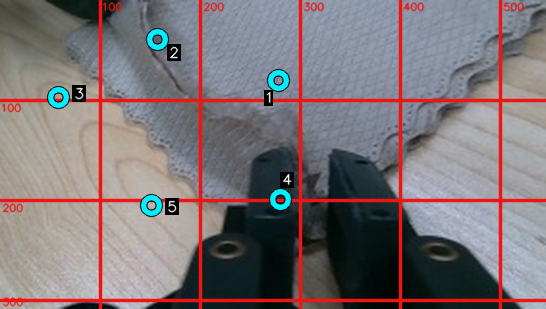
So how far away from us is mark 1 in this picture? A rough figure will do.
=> The camera is 12 cm from mark 1.
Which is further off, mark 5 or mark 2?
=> Mark 2, I'd say.
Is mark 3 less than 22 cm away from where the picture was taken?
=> Yes.
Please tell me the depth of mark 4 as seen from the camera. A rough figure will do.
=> 8 cm.
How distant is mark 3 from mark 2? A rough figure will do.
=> Straight line: 4 cm.
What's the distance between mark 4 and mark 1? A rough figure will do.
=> Roughly 6 cm in a straight line.
